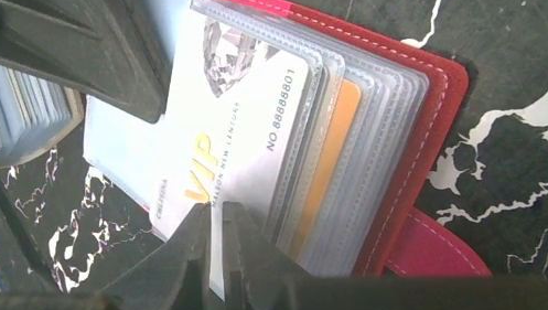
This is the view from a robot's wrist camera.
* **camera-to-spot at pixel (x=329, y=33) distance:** 144 mm
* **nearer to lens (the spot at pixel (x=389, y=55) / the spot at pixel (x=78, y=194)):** the spot at pixel (x=389, y=55)
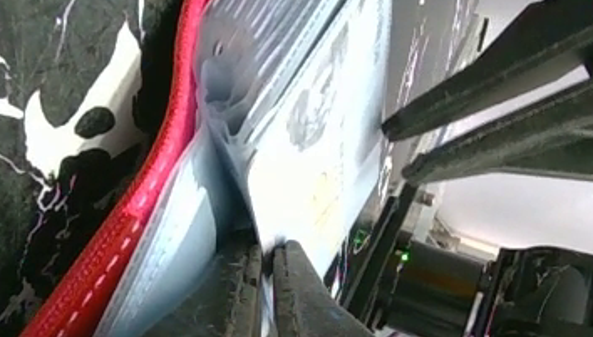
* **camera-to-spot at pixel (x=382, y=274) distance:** 470 mm
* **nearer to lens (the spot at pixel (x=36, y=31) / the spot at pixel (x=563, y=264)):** the spot at pixel (x=36, y=31)
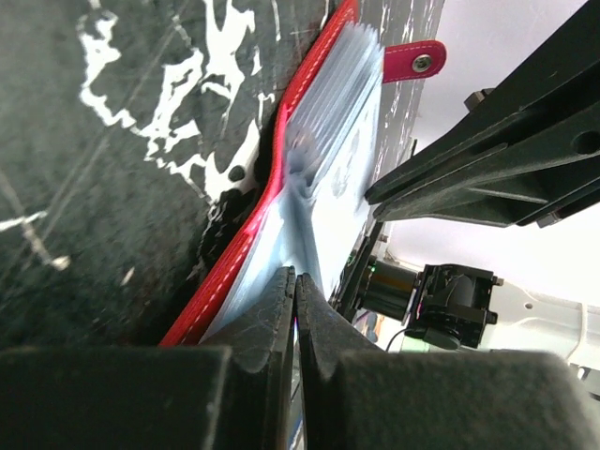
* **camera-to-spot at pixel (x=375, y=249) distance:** 530 mm
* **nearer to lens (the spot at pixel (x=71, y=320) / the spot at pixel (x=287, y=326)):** the spot at pixel (x=71, y=320)
